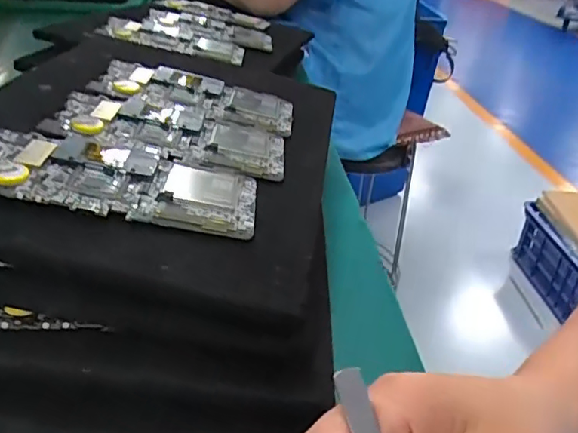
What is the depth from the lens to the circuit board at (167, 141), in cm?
37.0
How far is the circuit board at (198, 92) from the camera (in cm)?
43.5
